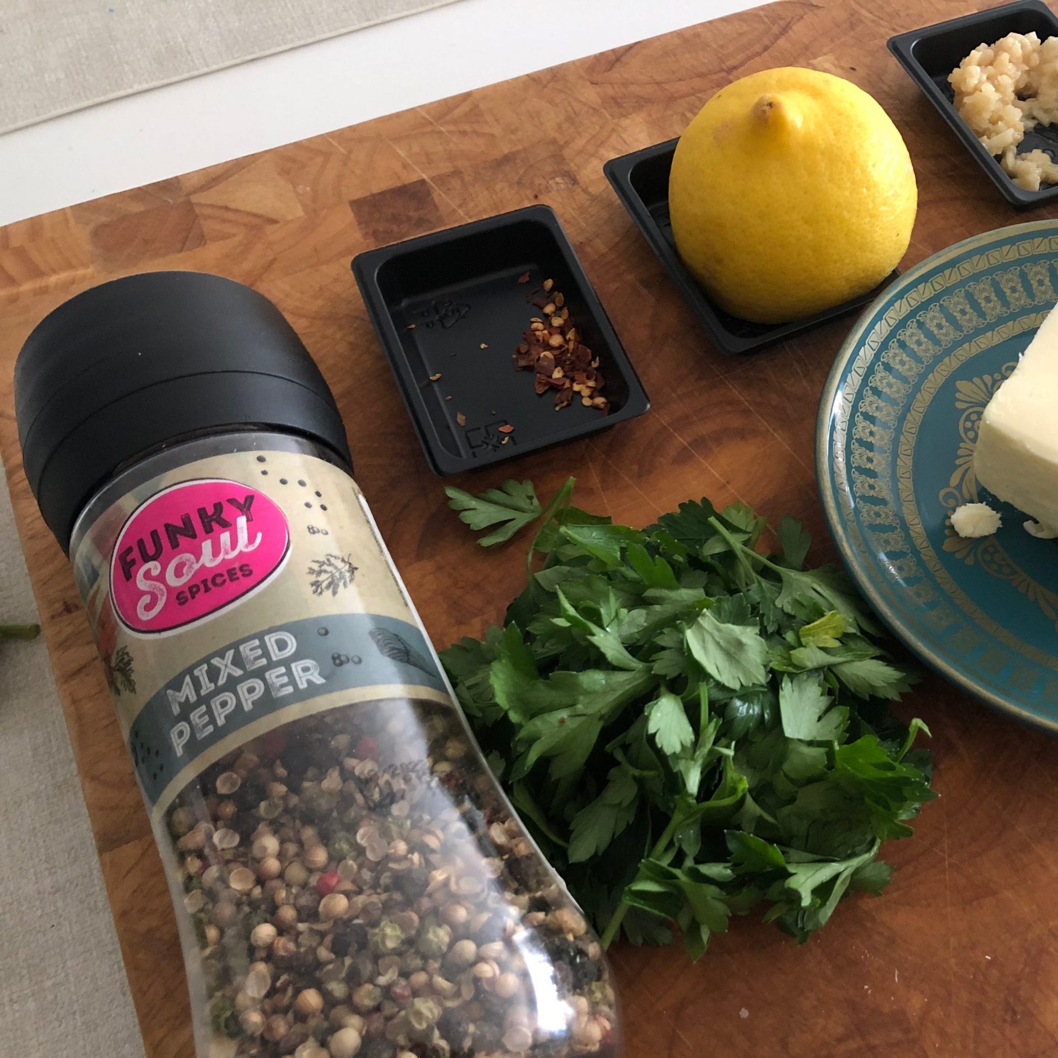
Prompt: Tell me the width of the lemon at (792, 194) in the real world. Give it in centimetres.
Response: approx. 6.7 centimetres

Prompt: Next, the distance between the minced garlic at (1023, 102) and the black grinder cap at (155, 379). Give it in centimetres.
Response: approx. 27.1 centimetres

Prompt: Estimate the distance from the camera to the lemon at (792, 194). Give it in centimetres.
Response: approx. 36.2 centimetres

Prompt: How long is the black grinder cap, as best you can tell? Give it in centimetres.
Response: approx. 6.6 centimetres

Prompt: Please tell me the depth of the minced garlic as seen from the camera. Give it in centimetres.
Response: approx. 44.1 centimetres

